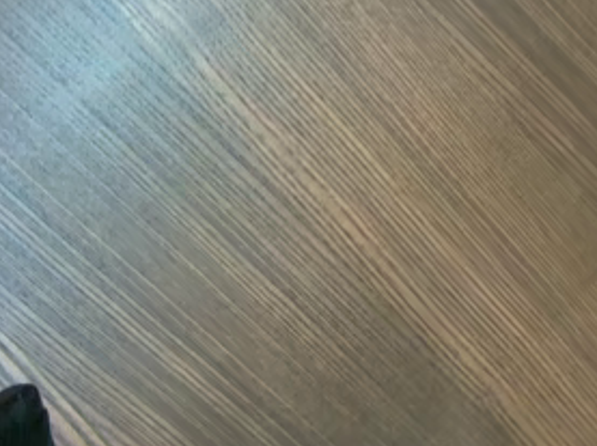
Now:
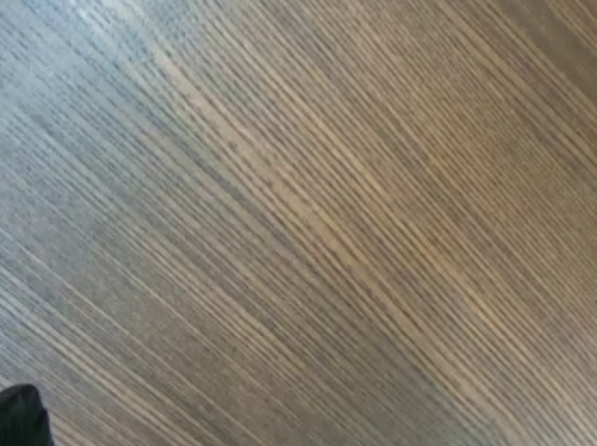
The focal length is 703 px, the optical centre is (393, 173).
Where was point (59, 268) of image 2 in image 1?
[110, 241]
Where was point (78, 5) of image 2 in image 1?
[132, 17]
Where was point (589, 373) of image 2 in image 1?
[576, 347]
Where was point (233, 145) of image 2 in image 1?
[261, 137]
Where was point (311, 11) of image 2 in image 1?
[329, 24]
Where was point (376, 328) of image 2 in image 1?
[384, 300]
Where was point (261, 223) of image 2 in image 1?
[285, 205]
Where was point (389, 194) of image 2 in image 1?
[395, 182]
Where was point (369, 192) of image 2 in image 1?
[378, 180]
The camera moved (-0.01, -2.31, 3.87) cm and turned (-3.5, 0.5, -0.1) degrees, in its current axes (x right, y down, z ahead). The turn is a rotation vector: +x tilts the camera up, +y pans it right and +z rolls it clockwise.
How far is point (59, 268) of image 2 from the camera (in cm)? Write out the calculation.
Same point in image 1: (110, 241)
Lens distortion: small
Without the rotation = (110, 241) rotated by (3.5, -0.5, 0.1) degrees = (104, 198)
Shift in y = 198 - 268 = -70 px
Pixels from centre = 198 - 173 = 25 px
Depth = (focal length * move down - pixels from centre * move ahead) / shift = (703 * (-2.31) - 25 * 3.87) / (-70) = (-1623.93 - 96.75) / (-70) = -1720.68 / (-70) = 24.6 cm
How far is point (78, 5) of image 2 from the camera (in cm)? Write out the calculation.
Same point in image 1: (132, 17)
Lens distortion: small
Without the rotation = (132, 17) rotated by (3.5, -0.5, 0.1) degrees = (121, -30)
Shift in x = 121 - 78 = 43 px
Pixels from centre = 121 - 393 = -272 px
Depth = (focal length * move right - pixels from centre * move ahead) / shift = (703 * (-0.01) - (-272) * 3.87) / 43 = (-7.03 - (-1052.64)) / 43 = 1045.61 / 43 = 24.3 cm
